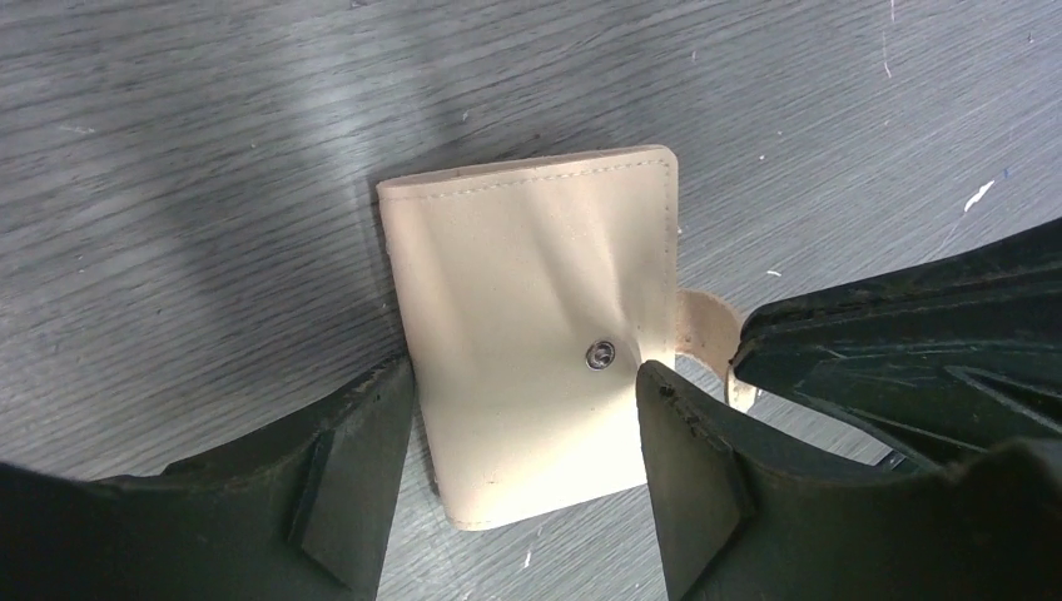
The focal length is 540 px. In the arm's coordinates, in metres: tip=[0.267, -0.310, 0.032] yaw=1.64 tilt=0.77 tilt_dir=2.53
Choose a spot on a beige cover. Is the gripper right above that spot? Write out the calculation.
Beige cover: pixel (532, 241)
Where the gripper would land: (521, 368)
Gap right in the picture ≈ 0.001 m
Gap up in the picture ≈ 0.037 m
Picture right, in the arm's axes = (cos(yaw), sin(yaw)) = (cos(1.64), sin(1.64)) = (-0.069, 0.998)
Picture up, in the arm's axes = (-sin(yaw), cos(yaw)) = (-0.998, -0.069)
Move = gap right × picture right + gap up × picture up = 0.001 × (-0.069, 0.998) + 0.037 × (-0.998, -0.069) = (-0.037, -0.002) m
Target = tip + move = (0.267, -0.310) + (-0.037, -0.002) = (0.230, -0.312) m
Length of the move = √((-0.037)² + (-0.002)²) = 0.037 m
Lined up (within 0.02 m)? 0.037 ≥ 0.02, so no
